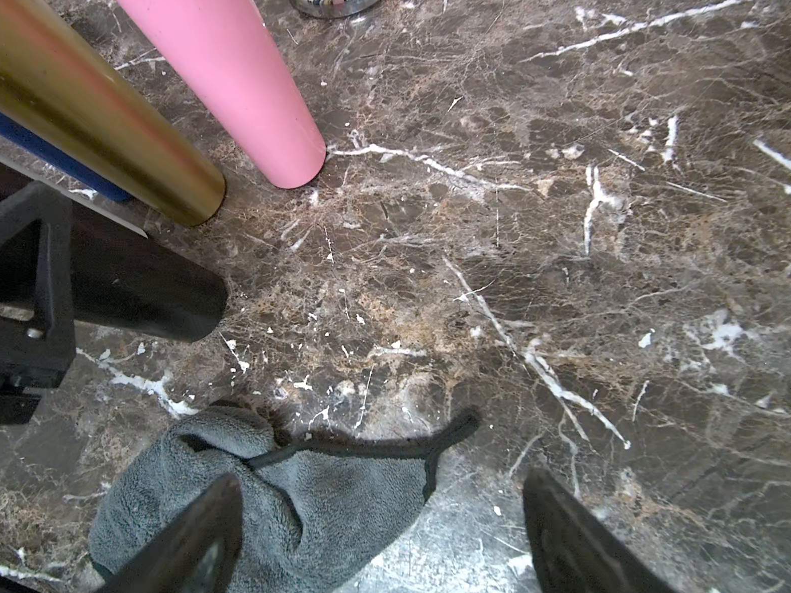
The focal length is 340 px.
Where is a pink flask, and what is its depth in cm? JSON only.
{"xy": [210, 36], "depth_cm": 18.7}
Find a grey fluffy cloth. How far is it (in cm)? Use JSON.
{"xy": [331, 498], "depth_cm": 21.8}
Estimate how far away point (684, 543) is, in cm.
20.3
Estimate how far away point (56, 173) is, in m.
0.39
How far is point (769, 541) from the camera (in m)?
0.20
